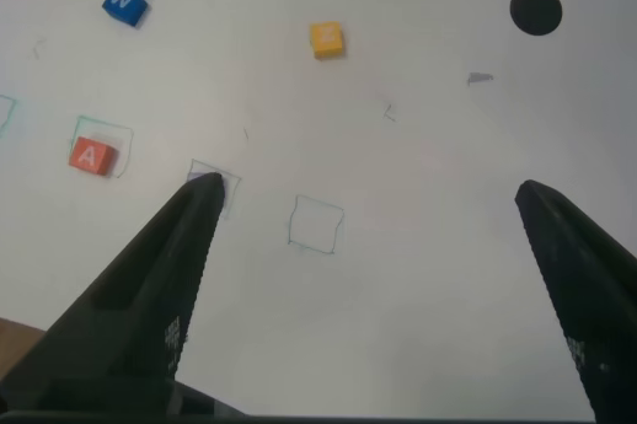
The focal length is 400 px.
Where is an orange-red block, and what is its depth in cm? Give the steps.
Location: (91, 154)
Edges: (72, 149), (109, 162)
Apparent size = √((109 - 72)² + (162 - 149)²) = 39 px
Physical size ≈ 3.6 cm
Depth = focal length × physical size / apparent size = 400 × 3.6 / 39 = 36.9 cm
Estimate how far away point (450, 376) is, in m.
0.394
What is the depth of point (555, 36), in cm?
43.4
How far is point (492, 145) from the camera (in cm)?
41.9
